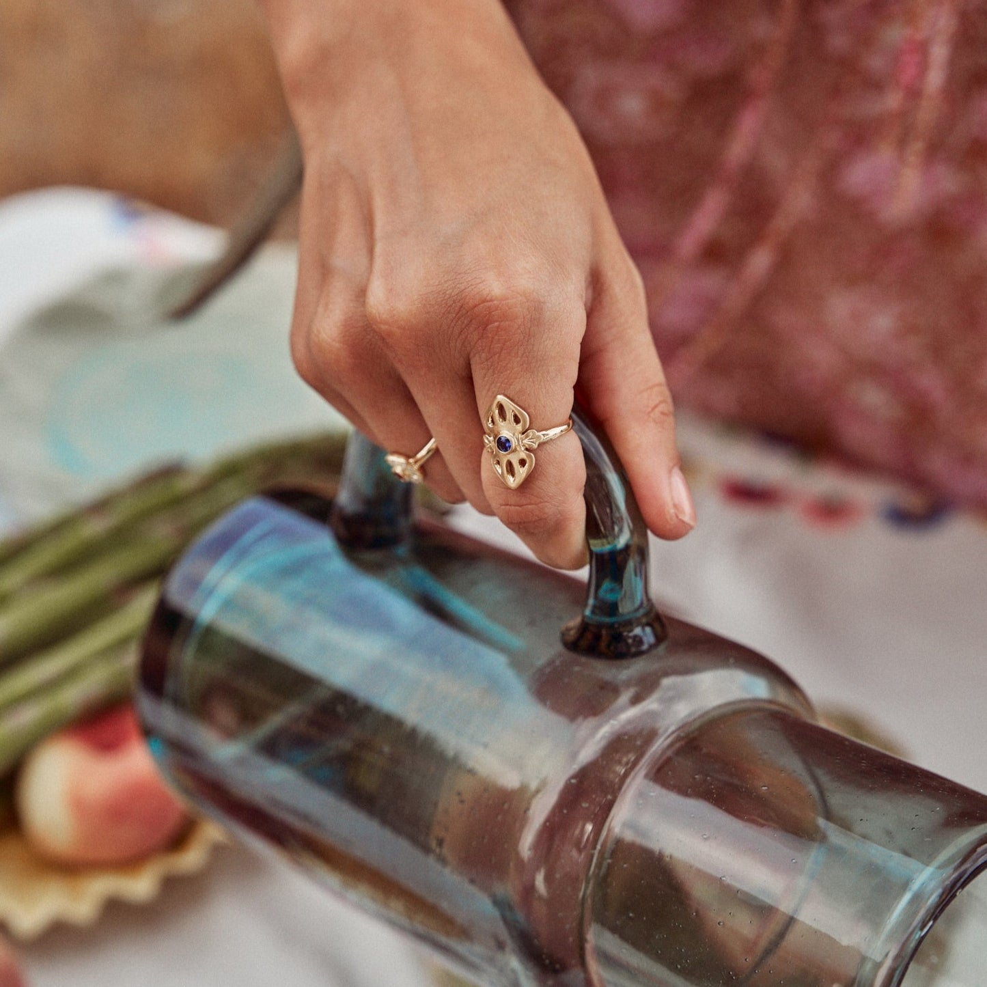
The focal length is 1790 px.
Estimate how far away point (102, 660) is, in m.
0.714
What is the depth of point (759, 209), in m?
0.788
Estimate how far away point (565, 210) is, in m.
0.447
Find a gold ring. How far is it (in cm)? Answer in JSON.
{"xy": [514, 440], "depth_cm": 43.0}
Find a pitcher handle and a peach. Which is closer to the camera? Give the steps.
Pitcher handle: at (605, 541), depth ≈ 43.9 cm
Peach: at (97, 794), depth ≈ 65.9 cm
Comparison: 43.9 < 65.9
Answer: pitcher handle
